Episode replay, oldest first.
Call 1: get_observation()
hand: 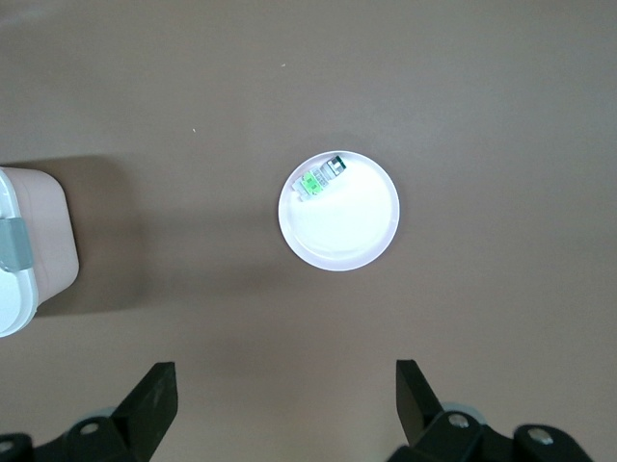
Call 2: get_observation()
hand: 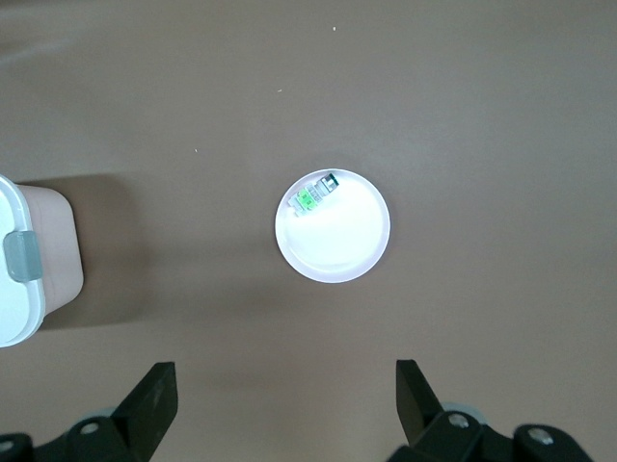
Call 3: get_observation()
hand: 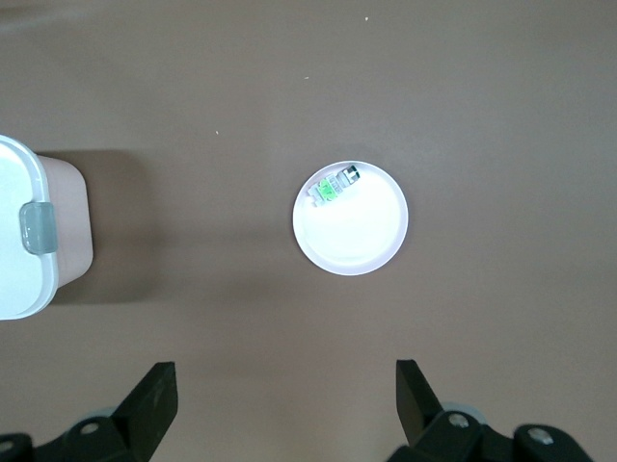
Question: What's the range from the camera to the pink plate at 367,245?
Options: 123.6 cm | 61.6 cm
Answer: 61.6 cm

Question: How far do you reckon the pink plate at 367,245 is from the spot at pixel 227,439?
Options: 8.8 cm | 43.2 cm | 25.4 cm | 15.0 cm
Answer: 43.2 cm

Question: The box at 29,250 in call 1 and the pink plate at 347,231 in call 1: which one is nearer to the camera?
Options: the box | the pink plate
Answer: the box

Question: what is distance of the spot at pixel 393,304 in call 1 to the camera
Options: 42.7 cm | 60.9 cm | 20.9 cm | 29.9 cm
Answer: 60.9 cm

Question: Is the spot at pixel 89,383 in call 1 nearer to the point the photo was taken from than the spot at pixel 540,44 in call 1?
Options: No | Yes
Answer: No

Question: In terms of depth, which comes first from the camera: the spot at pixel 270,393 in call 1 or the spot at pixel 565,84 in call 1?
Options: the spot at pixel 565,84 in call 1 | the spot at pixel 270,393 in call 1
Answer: the spot at pixel 565,84 in call 1

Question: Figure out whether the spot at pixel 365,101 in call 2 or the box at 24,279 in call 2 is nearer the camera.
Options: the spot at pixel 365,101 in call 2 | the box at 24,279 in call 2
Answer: the box at 24,279 in call 2

